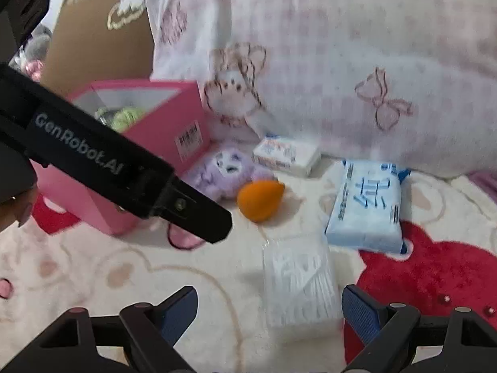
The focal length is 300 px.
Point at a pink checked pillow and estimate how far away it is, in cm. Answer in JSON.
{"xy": [401, 55], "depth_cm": 29.6}
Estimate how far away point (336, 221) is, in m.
0.296
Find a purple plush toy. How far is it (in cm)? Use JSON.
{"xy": [222, 176], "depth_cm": 33.3}
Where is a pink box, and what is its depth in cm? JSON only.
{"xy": [173, 129], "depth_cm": 35.1}
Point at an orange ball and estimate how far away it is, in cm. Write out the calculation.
Pixel: (260, 197)
Edges: (238, 192), (278, 206)
Span in pixels = √((278 − 238)² + (206 − 192)²) = 42 px
Physical span ≈ 4.5 cm
Distance from the camera = focal length × physical span ÷ span in pixels = 300 × 4.5 ÷ 42 = 32.1 cm
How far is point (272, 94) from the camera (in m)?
0.377
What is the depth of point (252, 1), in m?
0.354
